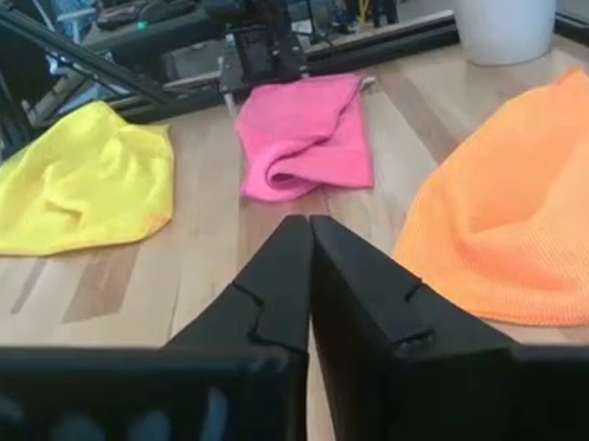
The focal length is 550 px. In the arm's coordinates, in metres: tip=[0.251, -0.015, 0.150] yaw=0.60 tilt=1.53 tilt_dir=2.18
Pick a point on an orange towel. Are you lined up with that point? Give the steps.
Orange towel: pixel (583, 219)
Spot straight below the gripper: below the picture
Error right in the picture ≈ 0.144 m
Error up in the picture ≈ 0.167 m
Picture right, in the arm's axes = (cos(yaw), sin(yaw)) = (cos(0.60), sin(0.60)) = (0.825, 0.565)
Picture up, in the arm's axes = (-sin(yaw), cos(yaw)) = (-0.565, 0.825)
Move = error right × picture right + error up × picture up = 0.144 × (0.825, 0.565) + 0.167 × (-0.565, 0.825) = (0.024, 0.219) m
Goal = tip + move = (0.251, -0.015) + (0.024, 0.219) = (0.275, 0.204) m
Distance to move = √(0.024² + 0.219²) = 0.220 m
Lined up (within 0.02 m)? 0.220 ≥ 0.02, so no
